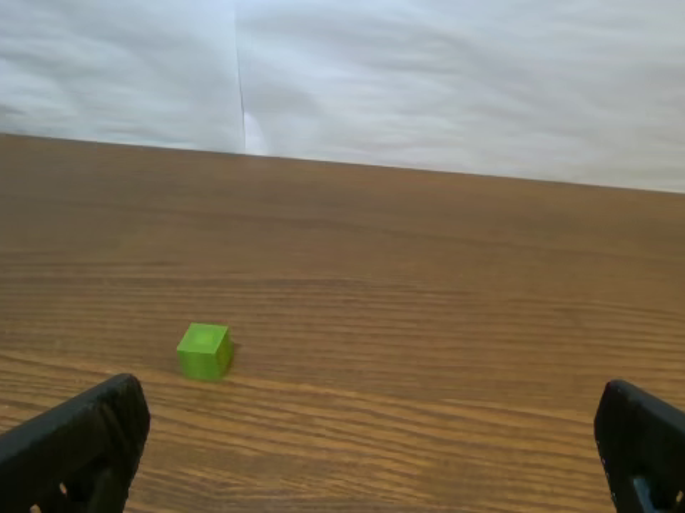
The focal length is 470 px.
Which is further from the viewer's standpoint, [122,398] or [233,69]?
[233,69]

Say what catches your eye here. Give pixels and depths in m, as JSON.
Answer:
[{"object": "green cube", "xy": [203, 351], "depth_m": 0.312}, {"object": "white wall", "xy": [514, 86], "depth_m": 0.551}]

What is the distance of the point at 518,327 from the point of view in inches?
14.51

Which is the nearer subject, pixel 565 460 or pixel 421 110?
pixel 565 460

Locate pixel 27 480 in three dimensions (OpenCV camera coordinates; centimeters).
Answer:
(-4.5, 3.2, 6.9)

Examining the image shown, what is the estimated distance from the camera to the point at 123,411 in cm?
9.2

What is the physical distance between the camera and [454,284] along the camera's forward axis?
0.415 metres

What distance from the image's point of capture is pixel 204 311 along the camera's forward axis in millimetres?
380

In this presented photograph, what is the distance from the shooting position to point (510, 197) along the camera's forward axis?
56.4 cm

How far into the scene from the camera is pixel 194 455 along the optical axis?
272 millimetres

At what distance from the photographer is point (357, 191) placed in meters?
0.565

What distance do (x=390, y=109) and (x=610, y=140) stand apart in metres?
0.279

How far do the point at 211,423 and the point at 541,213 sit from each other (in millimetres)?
422

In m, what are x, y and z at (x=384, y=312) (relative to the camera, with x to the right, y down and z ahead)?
(0.035, 0.046, 0.380)

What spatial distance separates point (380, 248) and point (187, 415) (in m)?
0.238

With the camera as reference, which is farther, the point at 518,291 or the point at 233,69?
the point at 233,69

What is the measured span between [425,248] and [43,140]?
56.4 cm

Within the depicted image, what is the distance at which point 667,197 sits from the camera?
57.5cm
